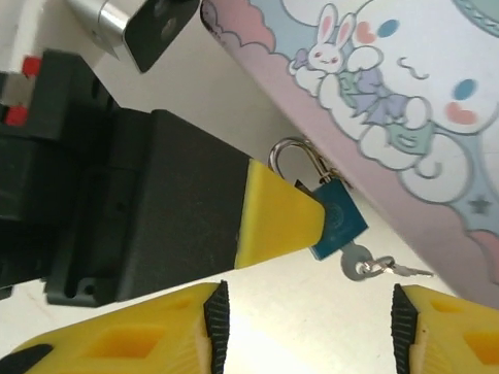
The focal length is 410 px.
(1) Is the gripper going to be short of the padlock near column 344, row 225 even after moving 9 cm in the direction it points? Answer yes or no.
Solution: No.
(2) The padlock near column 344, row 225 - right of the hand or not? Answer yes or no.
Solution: Yes.
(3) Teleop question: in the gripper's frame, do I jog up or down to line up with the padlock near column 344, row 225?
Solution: Down.
